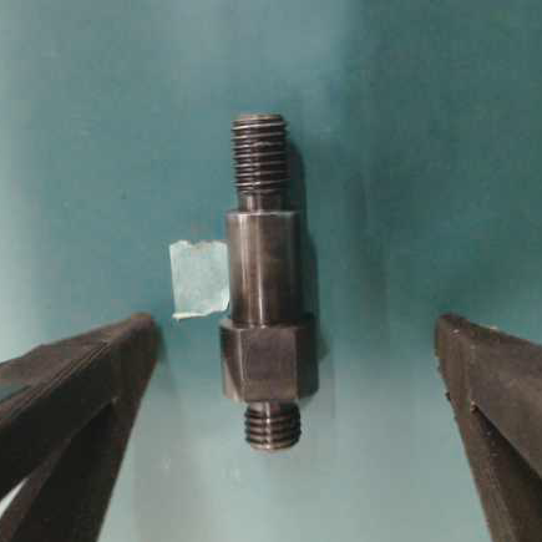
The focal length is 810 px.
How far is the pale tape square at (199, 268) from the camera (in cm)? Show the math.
True span ≈ 1.5 cm
Opposite edges: (198, 241), (202, 317)
Span in pixels = sqrt((202 - 198)^2 + (317 - 241)^2) = 76 px
Distance from the camera = focal length * true span / span in pixels = 810 * 1.5 / 76 = 16.0 cm
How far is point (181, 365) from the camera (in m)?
0.167
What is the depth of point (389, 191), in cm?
16.0
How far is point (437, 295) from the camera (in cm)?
16.6
